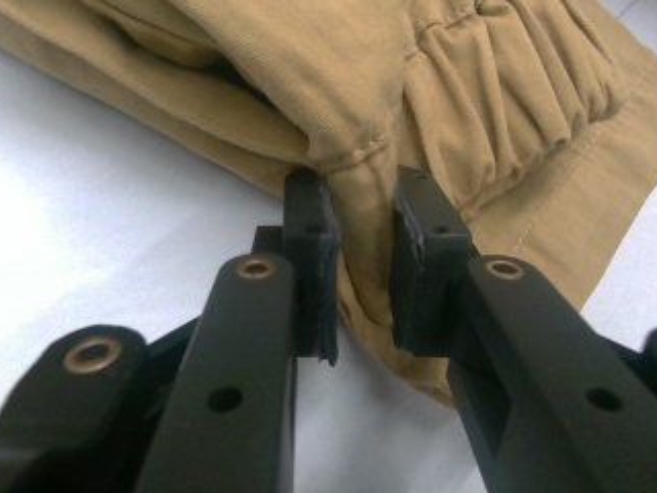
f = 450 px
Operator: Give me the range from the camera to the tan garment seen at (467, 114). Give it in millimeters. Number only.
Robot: 88
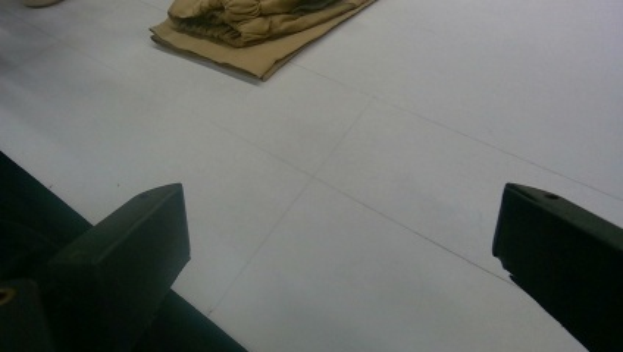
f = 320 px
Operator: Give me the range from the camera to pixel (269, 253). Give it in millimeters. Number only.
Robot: 196
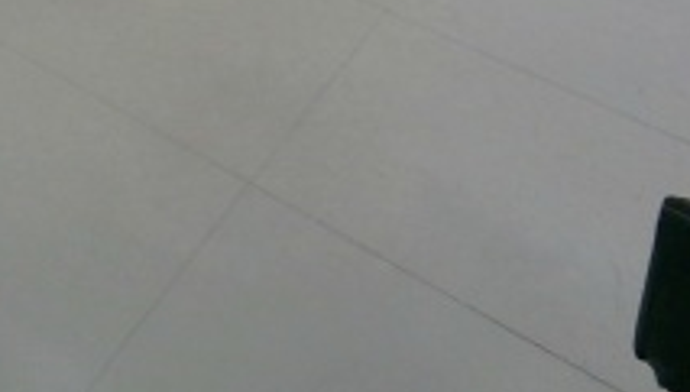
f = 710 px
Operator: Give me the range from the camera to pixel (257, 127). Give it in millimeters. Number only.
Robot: 234
